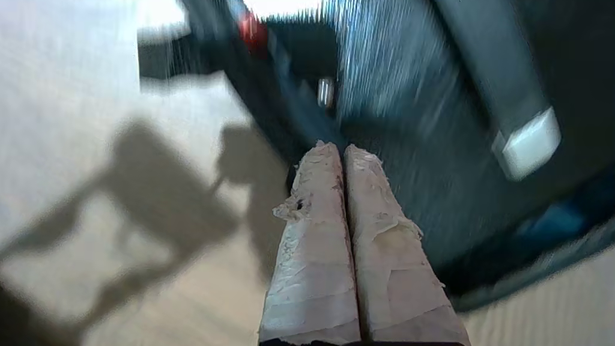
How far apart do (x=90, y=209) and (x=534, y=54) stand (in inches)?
14.16

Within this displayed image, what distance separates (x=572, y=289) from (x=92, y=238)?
1.668ft

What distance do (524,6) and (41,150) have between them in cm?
36.7

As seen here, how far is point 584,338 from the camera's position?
457 millimetres

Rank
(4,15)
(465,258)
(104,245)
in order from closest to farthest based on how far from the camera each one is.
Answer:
(465,258) < (4,15) < (104,245)

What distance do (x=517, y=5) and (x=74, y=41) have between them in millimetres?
311

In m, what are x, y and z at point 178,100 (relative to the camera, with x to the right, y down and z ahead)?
(-0.109, -0.061, 0.330)

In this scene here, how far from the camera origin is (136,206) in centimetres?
35.5

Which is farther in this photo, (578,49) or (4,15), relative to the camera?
(4,15)

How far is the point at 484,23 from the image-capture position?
18.3 cm

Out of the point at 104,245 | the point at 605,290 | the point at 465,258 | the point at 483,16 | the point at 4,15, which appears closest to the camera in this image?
the point at 483,16

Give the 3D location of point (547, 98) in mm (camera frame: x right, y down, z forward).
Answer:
(127, -40, 206)

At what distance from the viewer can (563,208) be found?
23.7 centimetres

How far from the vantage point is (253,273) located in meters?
0.388

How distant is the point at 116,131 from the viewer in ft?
1.091

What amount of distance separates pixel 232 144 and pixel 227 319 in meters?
0.187

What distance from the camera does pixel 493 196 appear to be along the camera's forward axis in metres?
0.228

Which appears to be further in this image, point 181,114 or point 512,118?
point 181,114

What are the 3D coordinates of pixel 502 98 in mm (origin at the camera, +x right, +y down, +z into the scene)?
(99, -38, 199)

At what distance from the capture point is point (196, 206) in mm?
360

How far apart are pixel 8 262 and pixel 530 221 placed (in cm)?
43.8

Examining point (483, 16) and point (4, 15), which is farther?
point (4, 15)

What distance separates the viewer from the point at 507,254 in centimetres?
23.9
